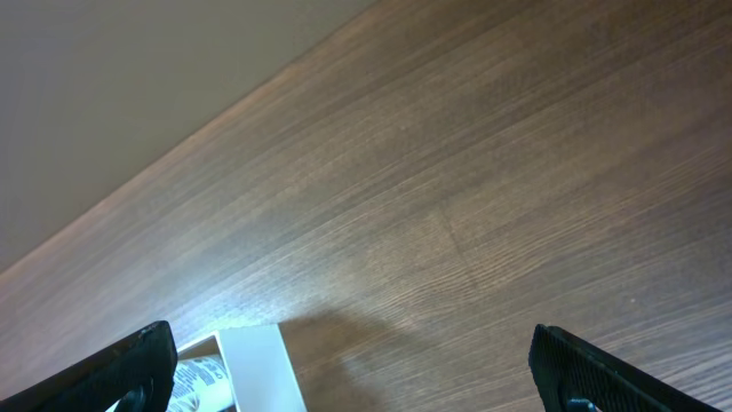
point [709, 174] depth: 324mm.
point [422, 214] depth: 405mm.
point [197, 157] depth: 541mm.
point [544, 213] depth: 363mm.
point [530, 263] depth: 358mm.
